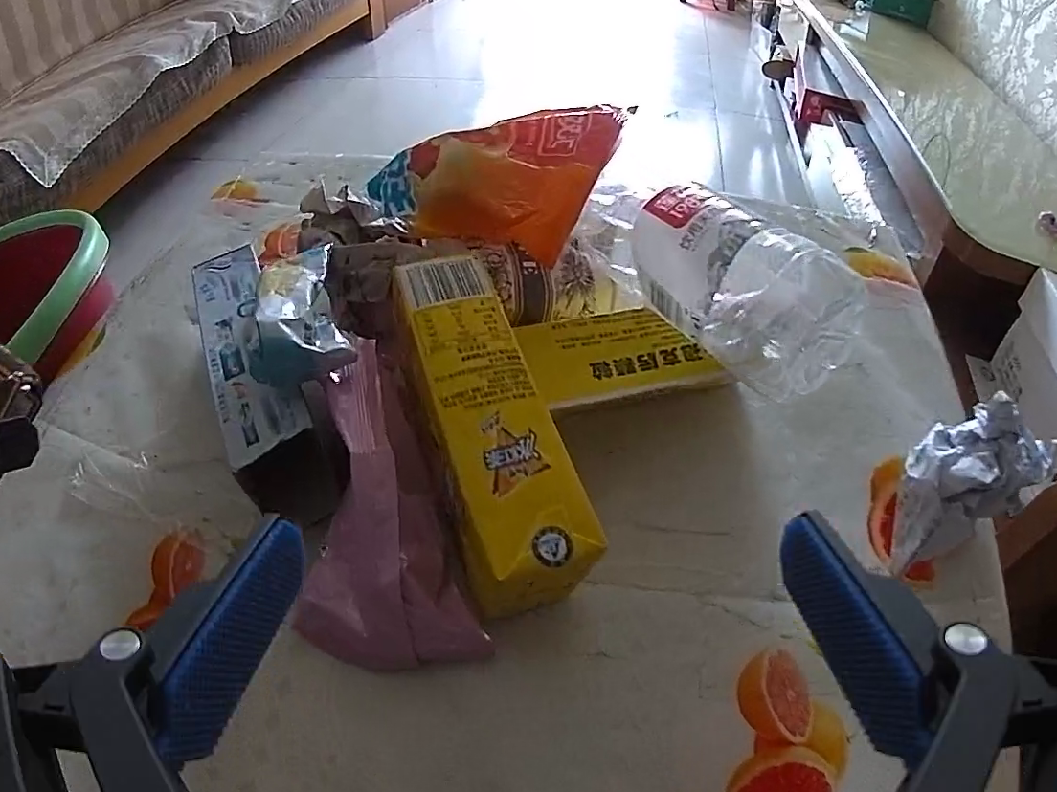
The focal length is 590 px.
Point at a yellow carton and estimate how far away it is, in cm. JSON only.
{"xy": [528, 526], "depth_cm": 16.7}
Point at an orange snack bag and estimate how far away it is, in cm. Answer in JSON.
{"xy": [518, 181], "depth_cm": 23.5}
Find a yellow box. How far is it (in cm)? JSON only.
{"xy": [614, 358], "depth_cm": 23.4}
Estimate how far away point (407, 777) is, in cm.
15.7
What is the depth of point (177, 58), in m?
1.057
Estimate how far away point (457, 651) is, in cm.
18.1
